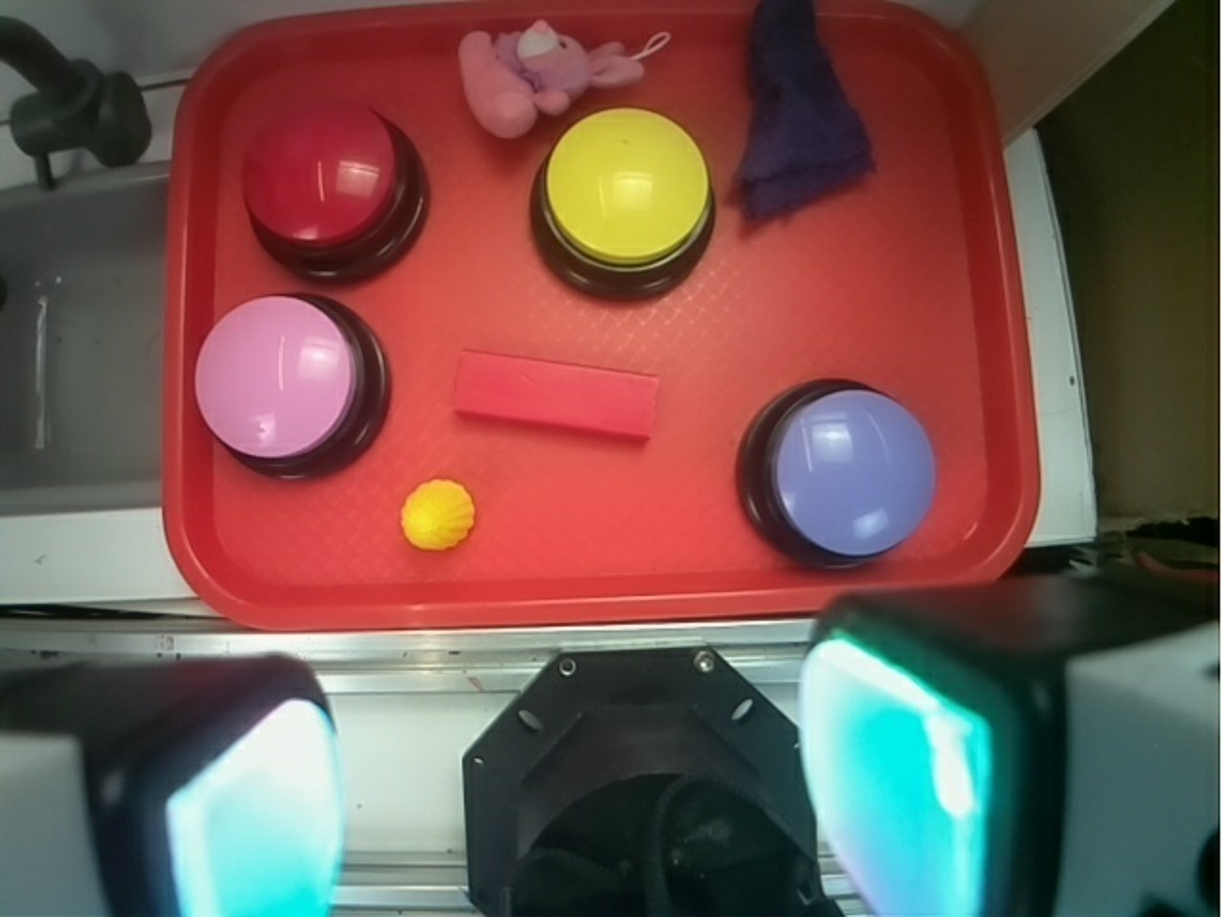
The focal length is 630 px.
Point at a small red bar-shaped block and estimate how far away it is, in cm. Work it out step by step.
Pixel: (556, 396)
Opposite edges: (455, 382), (655, 409)
Size in pixels = sqrt((655 - 455)**2 + (409 - 382)**2) = 202 px
Actual size ~ 9.0 cm
Distance = focal length * actual size / size in pixels = 630 * 9.0 / 202 = 28.1 cm
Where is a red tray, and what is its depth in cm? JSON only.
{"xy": [575, 575], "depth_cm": 29.4}
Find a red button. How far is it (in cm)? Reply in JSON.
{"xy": [319, 170], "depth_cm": 27.2}
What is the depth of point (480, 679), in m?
0.285
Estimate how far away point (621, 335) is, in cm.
30.1
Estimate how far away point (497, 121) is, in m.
0.285
